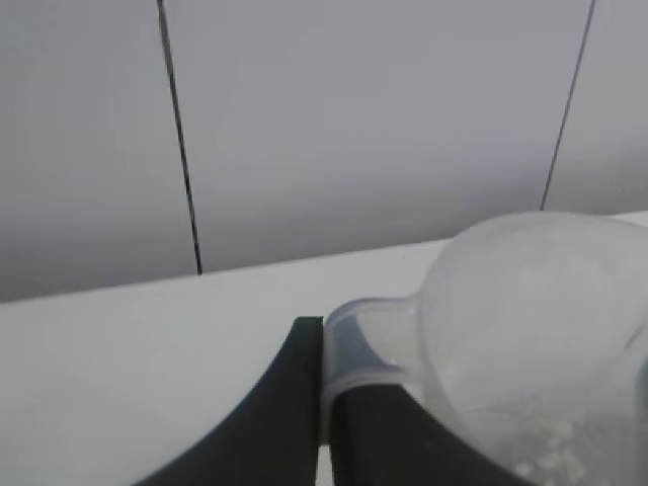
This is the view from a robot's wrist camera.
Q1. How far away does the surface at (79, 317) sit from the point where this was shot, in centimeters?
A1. 36.7

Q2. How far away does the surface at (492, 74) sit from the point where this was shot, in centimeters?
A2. 51.2

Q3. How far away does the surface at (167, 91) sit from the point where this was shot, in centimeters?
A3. 43.0

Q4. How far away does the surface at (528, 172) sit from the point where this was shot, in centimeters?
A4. 59.1

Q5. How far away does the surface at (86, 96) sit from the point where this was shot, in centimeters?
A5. 41.4

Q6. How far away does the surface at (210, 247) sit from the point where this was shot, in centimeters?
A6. 51.8

